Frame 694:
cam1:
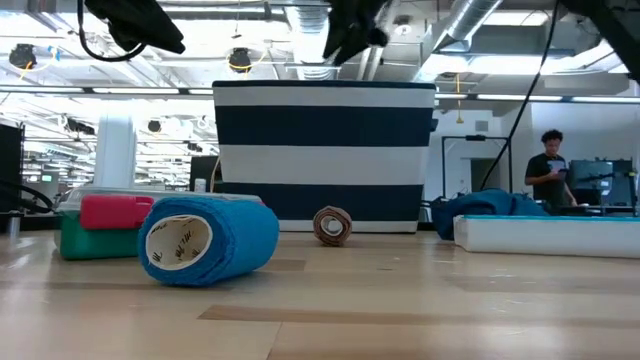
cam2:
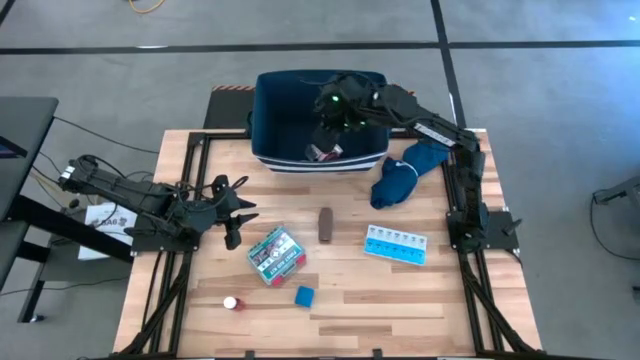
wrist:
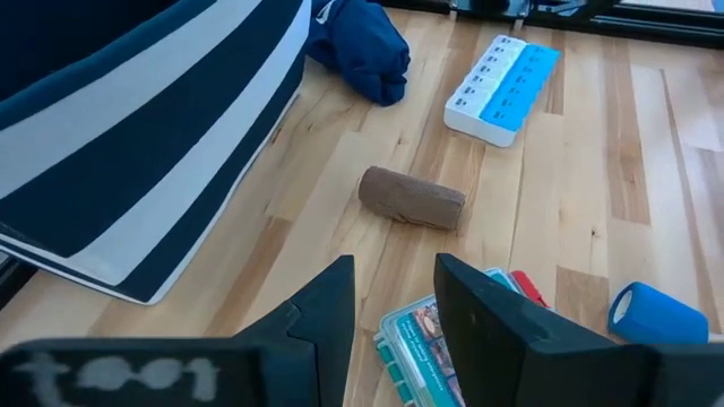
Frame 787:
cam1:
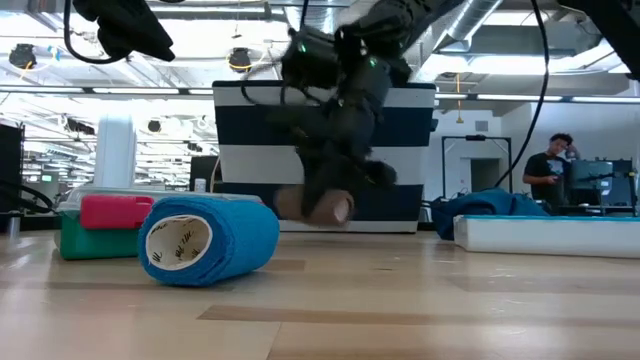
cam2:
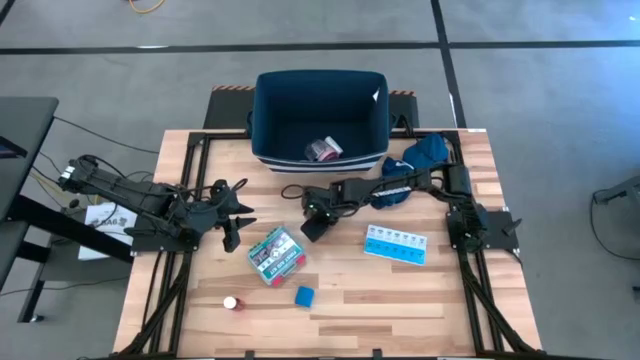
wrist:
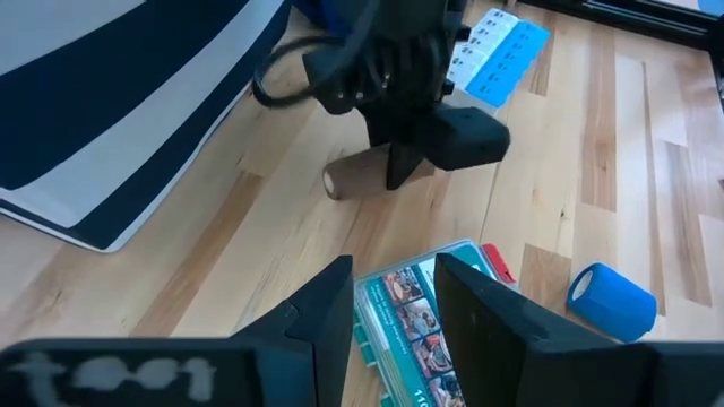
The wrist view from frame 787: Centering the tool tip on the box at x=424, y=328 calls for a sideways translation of 3.3 centimeters to the right.
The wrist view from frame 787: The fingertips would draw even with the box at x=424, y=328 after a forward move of 12.2 centimeters.
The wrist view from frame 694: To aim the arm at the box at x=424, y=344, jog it 3.4 centimeters to the right and 13.1 centimeters down.
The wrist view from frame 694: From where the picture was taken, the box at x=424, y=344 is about 26.9 centimeters away.
